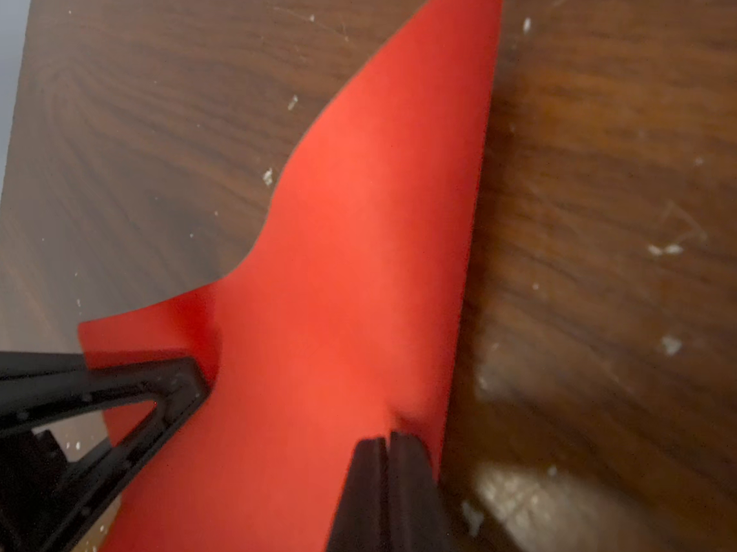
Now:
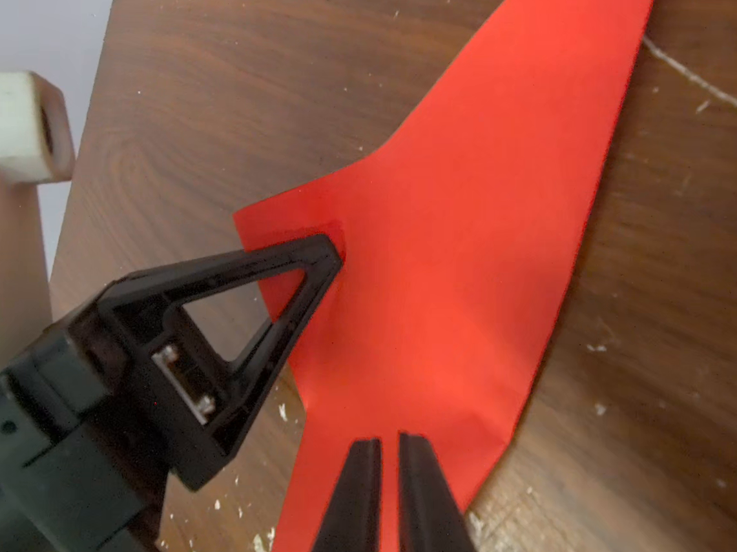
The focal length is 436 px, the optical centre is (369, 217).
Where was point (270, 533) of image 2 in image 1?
hidden
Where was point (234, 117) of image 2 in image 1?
[168, 18]
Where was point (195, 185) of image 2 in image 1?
[128, 110]
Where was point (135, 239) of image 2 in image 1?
[71, 183]
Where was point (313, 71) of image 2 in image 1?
out of view
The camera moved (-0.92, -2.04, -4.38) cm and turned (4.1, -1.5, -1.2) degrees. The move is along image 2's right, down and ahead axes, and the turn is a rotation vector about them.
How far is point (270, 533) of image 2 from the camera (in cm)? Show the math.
In image 1: hidden, so can't triangulate
Depth by eye ~ 19.1 cm
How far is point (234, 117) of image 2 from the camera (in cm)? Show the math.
In image 1: (168, 18)
Lens distortion: small, but non-square pixels can throw off triangulation
Depth by eye ~ 26.3 cm
